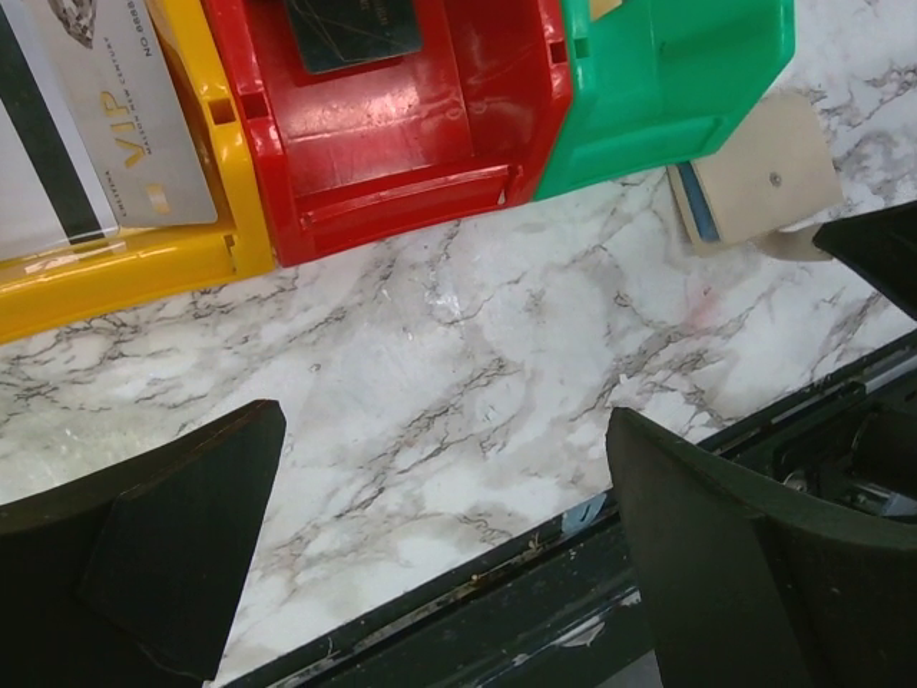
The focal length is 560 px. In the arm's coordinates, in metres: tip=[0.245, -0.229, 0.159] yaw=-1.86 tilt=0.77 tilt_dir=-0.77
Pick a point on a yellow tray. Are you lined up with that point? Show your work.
Yellow tray: pixel (65, 285)
Spot straight below the gripper: (329, 333)
Error right in the picture ≈ -0.099 m
Error up in the picture ≈ 0.031 m
Picture right, in the arm's axes = (cos(yaw), sin(yaw)) = (cos(-1.86), sin(-1.86)) = (-0.285, -0.958)
Picture up, in the arm's axes = (-sin(yaw), cos(yaw)) = (0.958, -0.285)
Move = error right × picture right + error up × picture up = -0.099 × (-0.285, -0.958) + 0.031 × (0.958, -0.285) = (0.058, 0.086) m
New position = tip + move = (0.245, -0.229) + (0.058, 0.086) = (0.303, -0.143) m
Length of the move = √(0.058² + 0.086²) = 0.104 m
Lined up (within 0.02 m)? 0.104 ≥ 0.02, so no
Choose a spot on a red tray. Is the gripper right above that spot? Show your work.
Red tray: pixel (374, 151)
Spot straight below the gripper: (329, 333)
Error right in the picture ≈ 0.023 m
Error up in the picture ≈ 0.086 m
Picture right, in the arm's axes = (cos(yaw), sin(yaw)) = (cos(-1.86), sin(-1.86)) = (-0.285, -0.958)
Picture up, in the arm's axes = (-sin(yaw), cos(yaw)) = (0.958, -0.285)
Move = error right × picture right + error up × picture up = 0.023 × (-0.285, -0.958) + 0.086 × (0.958, -0.285) = (0.076, -0.047) m
New position = tip + move = (0.245, -0.229) + (0.076, -0.047) = (0.321, -0.276) m
Length of the move = √(0.076² + (-0.047)²) = 0.089 m
Lined up (within 0.02 m)? 0.089 ≥ 0.02, so no
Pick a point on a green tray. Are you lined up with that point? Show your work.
Green tray: pixel (669, 72)
Spot straight below the gripper: (329, 333)
Error right in the picture ≈ 0.186 m
Error up in the picture ≈ 0.135 m
Picture right, in the arm's axes = (cos(yaw), sin(yaw)) = (cos(-1.86), sin(-1.86)) = (-0.285, -0.958)
Picture up, in the arm's axes = (-sin(yaw), cos(yaw)) = (0.958, -0.285)
Move = error right × picture right + error up × picture up = 0.186 × (-0.285, -0.958) + 0.135 × (0.958, -0.285) = (0.076, -0.217) m
New position = tip + move = (0.245, -0.229) + (0.076, -0.217) = (0.321, -0.446) m
Length of the move = √(0.076² + (-0.217)²) = 0.230 m
Lined up (within 0.02 m)? 0.230 ≥ 0.02, so no
